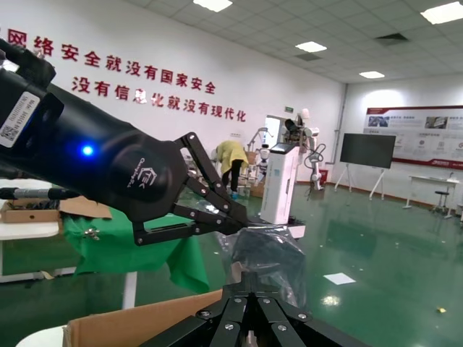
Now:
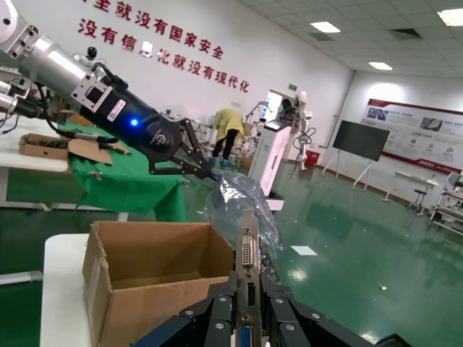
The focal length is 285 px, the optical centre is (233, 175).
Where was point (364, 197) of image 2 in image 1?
[384, 208]
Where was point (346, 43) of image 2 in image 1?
[334, 59]
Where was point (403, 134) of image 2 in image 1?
[409, 136]
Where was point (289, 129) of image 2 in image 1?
[297, 149]
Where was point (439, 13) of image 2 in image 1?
[422, 13]
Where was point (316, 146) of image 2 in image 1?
[323, 163]
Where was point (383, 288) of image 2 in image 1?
[442, 310]
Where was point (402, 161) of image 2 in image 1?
[415, 164]
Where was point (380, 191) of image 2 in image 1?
[398, 198]
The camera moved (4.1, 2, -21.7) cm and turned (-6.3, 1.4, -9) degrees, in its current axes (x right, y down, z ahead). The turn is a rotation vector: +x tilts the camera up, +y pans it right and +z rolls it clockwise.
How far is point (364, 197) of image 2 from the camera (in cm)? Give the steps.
In image 1: (384, 208)
Lens distortion: small
With the camera's turn undone = (384, 208) rotated by (6.3, -1.4, 9) degrees = (369, 199)
Disparity in x = 369 - 364 = 5 px, too small to triangulate
Depth by eye ~ 706.1 cm
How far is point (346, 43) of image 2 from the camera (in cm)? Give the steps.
In image 1: (334, 59)
Lens distortion: small
With the camera's turn undone = (334, 59) rotated by (6.3, -1.4, 9) degrees = (351, 40)
Disparity in x = 351 - 346 = 5 px, too small to triangulate
Depth by eye ~ 708.4 cm
